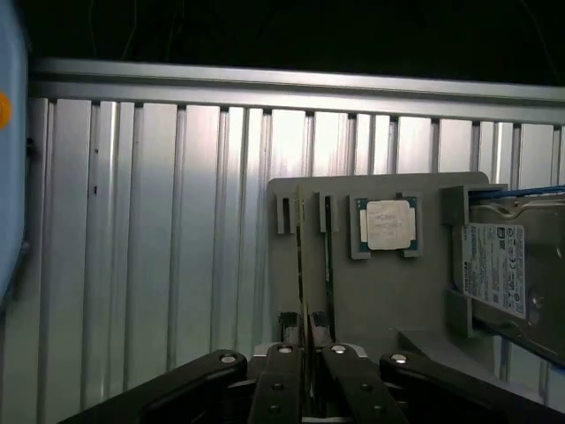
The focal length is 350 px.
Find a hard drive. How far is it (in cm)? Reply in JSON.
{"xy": [494, 266], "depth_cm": 25.3}
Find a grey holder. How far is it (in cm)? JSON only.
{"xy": [380, 305], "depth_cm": 31.7}
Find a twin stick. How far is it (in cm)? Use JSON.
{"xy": [327, 243], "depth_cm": 31.0}
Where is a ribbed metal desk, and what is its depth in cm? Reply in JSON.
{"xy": [160, 248], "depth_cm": 31.9}
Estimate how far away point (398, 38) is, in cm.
110.6
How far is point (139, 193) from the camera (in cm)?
32.0
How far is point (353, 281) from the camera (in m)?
0.317
